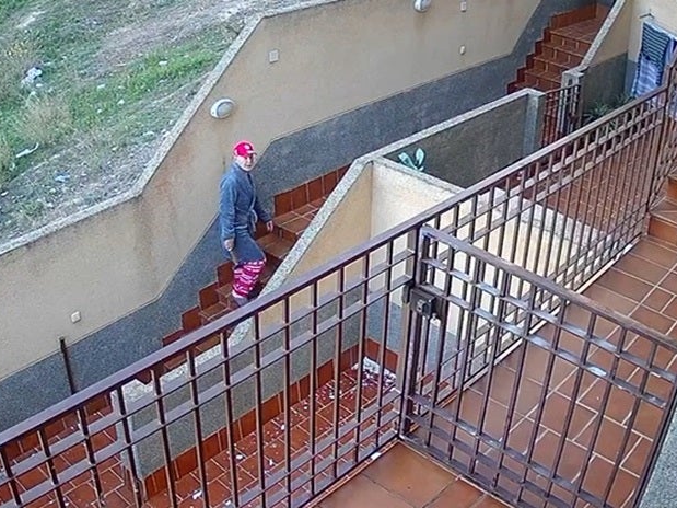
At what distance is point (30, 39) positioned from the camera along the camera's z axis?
9.29 metres

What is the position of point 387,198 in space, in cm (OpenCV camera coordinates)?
(38, -43, 621)

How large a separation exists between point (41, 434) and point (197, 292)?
4.87 metres

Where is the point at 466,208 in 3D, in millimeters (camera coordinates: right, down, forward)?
(869, -308, 5460)

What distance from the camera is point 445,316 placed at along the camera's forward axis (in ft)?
10.3

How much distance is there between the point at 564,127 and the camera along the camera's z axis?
832 centimetres

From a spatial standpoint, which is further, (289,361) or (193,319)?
(193,319)

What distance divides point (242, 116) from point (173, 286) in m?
1.54

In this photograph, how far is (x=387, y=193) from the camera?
20.3 ft

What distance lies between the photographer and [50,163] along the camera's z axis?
7.15m

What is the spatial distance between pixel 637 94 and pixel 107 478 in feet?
22.9

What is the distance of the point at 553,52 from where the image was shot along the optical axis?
31.7 feet

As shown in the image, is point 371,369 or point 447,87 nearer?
point 371,369

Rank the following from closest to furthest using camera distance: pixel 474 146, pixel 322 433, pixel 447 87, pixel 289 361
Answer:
pixel 289 361, pixel 322 433, pixel 474 146, pixel 447 87

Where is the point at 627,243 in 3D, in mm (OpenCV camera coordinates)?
(1744, -63, 4868)

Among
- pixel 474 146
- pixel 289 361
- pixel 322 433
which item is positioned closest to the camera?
pixel 289 361

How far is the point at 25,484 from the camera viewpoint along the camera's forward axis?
5592 millimetres

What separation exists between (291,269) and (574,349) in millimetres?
2476

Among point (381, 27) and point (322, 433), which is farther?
point (381, 27)

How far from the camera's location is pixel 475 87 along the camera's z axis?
9.04 metres

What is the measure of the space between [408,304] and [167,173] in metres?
3.53

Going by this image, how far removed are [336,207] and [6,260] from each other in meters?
2.38

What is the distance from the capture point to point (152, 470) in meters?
5.46
